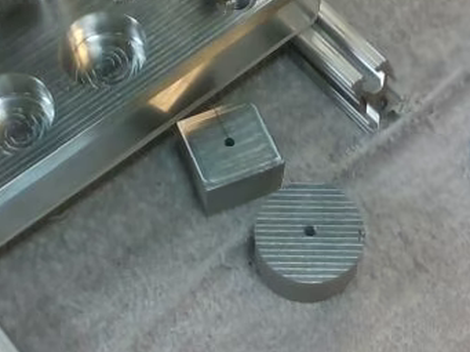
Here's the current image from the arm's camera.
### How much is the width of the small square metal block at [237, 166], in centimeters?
4.0 cm wide.

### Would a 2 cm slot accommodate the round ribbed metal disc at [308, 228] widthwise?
no

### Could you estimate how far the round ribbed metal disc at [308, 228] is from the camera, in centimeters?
The round ribbed metal disc at [308, 228] sits about 37.6 cm away.

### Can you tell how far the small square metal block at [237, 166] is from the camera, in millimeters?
Estimated at 388 mm.

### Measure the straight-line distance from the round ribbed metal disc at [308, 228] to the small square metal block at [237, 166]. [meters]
About 0.044 m, straight-line.

